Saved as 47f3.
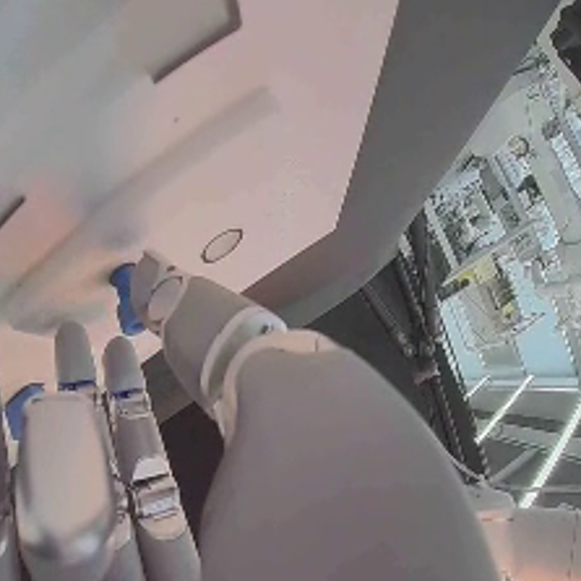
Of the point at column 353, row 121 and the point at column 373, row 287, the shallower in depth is the point at column 353, row 121.
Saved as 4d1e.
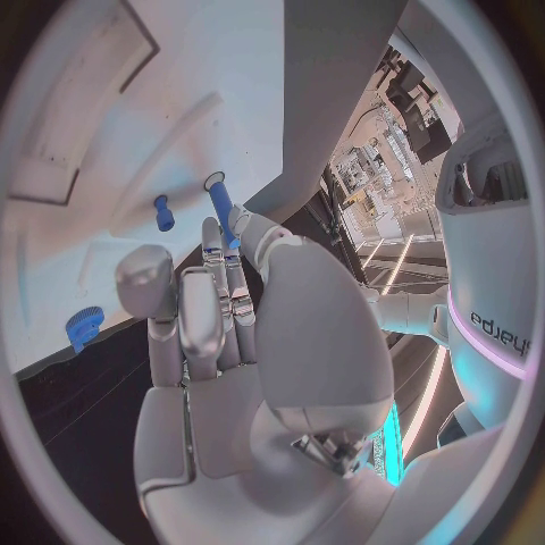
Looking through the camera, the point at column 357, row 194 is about 252.0 cm away.
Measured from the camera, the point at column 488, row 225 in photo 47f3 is 327.4 cm away.
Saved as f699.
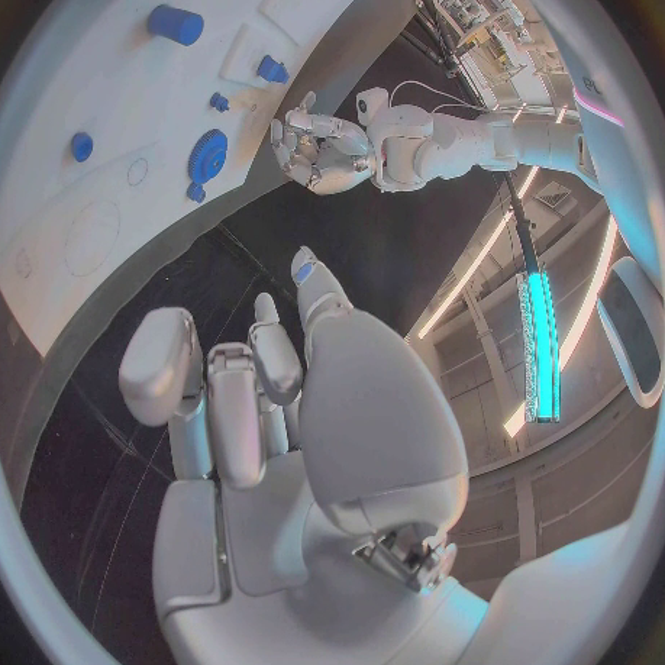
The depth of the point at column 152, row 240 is 18.2 cm.
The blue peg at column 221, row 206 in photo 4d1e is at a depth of 12.9 cm.
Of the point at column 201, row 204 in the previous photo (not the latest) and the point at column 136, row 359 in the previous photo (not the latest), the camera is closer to the point at column 201, row 204 in the previous photo (not the latest).
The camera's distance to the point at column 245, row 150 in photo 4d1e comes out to 12.9 cm.
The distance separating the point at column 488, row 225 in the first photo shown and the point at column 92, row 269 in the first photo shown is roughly 378.1 cm.
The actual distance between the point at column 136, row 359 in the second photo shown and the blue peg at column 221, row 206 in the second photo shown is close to 93.5 cm.
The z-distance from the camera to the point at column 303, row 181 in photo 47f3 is 18.0 cm.
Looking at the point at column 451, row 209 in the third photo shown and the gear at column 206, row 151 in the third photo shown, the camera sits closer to the gear at column 206, row 151 in the third photo shown.
